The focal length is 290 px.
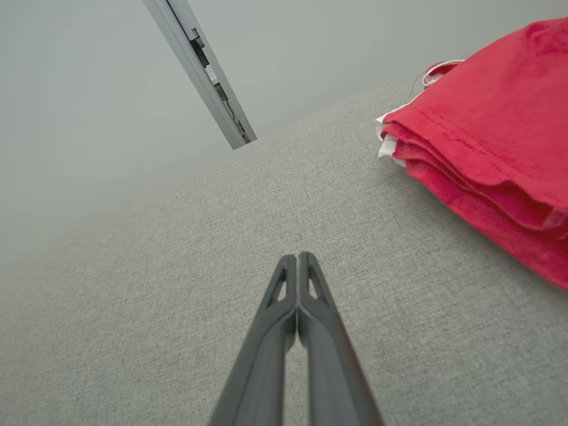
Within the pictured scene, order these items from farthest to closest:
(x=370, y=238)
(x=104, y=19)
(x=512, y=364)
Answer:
(x=104, y=19), (x=370, y=238), (x=512, y=364)

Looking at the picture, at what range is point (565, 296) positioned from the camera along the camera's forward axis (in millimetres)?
123

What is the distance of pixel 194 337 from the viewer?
185mm

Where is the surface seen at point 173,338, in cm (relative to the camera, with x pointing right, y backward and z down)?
(-7.4, -19.0, 8.3)

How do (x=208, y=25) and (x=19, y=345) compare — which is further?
(x=208, y=25)

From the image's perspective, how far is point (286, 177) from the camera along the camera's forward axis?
0.943ft

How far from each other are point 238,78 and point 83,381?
0.623 metres

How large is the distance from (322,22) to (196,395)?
67.9cm

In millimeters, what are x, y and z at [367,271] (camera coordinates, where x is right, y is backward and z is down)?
(49, -171, 35)

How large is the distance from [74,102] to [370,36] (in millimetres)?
639

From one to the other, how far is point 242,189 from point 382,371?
21.9cm

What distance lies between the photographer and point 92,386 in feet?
0.619

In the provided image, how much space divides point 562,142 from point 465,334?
0.098 m

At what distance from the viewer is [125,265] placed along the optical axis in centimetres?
28.3

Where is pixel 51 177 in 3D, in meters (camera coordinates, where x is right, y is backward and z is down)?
(-0.559, -0.717, -0.086)

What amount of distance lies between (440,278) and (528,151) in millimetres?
73

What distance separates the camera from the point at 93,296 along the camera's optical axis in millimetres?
264

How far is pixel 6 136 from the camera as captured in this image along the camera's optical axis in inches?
25.72

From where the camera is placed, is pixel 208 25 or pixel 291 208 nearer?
pixel 291 208

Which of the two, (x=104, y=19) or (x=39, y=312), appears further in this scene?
(x=104, y=19)

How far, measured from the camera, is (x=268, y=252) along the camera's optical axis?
215mm

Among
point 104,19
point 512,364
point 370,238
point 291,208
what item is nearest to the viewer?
point 512,364

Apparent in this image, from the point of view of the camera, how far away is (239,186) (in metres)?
0.314
